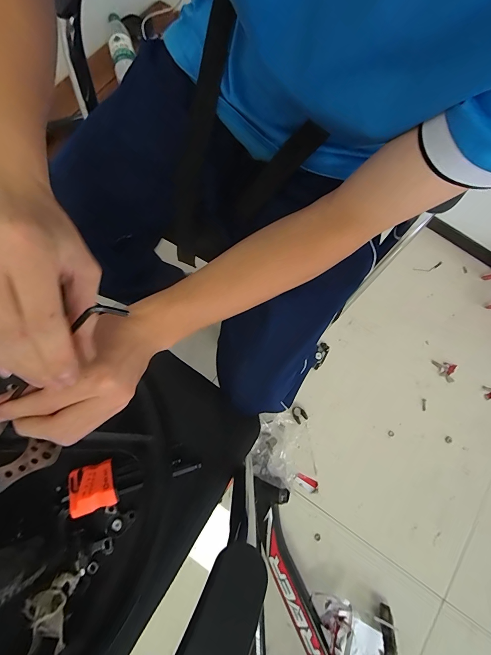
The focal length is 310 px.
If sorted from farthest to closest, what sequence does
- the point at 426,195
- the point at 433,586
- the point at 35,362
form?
the point at 433,586 → the point at 426,195 → the point at 35,362

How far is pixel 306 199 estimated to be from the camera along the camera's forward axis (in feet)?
1.260

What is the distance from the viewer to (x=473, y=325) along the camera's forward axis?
1002 mm

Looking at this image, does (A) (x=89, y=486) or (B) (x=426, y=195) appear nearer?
(B) (x=426, y=195)

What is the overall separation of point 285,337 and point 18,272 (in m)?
0.275

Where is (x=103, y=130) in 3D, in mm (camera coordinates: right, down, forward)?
(-181, -252, 397)

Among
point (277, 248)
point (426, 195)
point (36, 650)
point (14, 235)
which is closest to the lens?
point (14, 235)

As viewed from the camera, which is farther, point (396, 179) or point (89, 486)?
point (89, 486)

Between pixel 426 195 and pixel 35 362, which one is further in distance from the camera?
pixel 426 195

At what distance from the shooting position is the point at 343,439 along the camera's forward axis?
0.888 meters

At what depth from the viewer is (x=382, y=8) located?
200 millimetres

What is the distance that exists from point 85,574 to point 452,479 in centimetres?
96.4

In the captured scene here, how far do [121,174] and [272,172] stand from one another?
203 millimetres

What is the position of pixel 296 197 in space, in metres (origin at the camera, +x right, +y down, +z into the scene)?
(0.063, -0.162, 0.388)

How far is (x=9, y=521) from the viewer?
371mm

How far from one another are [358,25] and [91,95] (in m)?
0.422

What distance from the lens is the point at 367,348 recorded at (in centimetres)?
94.0

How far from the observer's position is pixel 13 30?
8.72 inches

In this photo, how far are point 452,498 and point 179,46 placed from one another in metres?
1.195

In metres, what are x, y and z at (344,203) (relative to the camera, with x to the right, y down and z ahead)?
(0.094, -0.117, 0.294)

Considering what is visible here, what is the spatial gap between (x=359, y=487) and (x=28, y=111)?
1007mm

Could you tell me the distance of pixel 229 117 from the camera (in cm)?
39.5

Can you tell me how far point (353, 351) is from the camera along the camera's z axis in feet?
3.062
